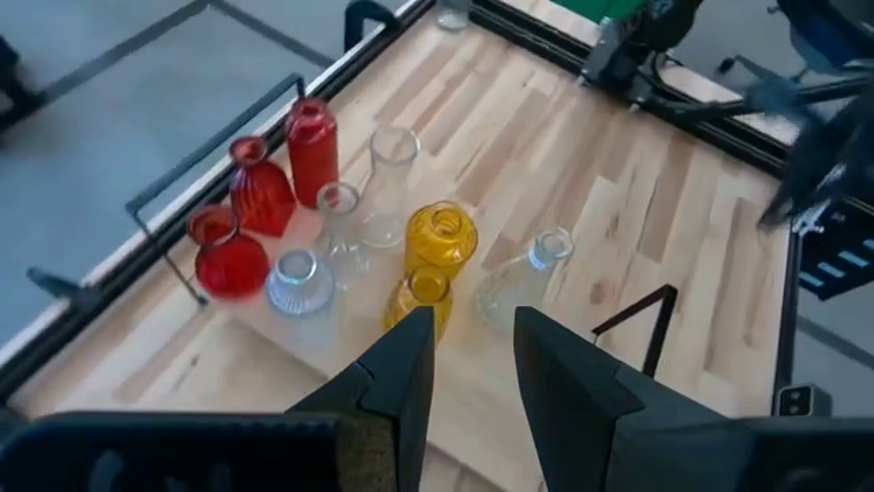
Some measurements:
How far is the small amber vase at column 441, row 230 from the end effector fingertips? -> I'd put it at 0.315 m.
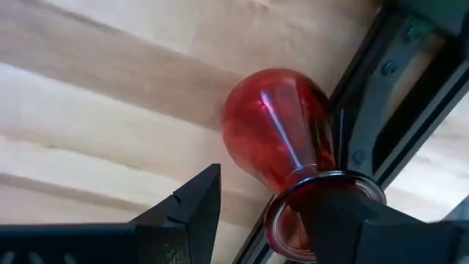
How far is the red vase from the end effector fingertips? -> I'd put it at 0.017 m.
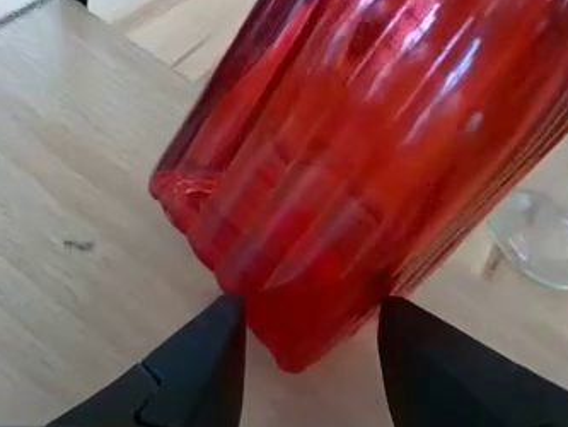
How far is the red vase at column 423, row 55 from the end effector fingertips? -> I'd put it at 0.054 m.
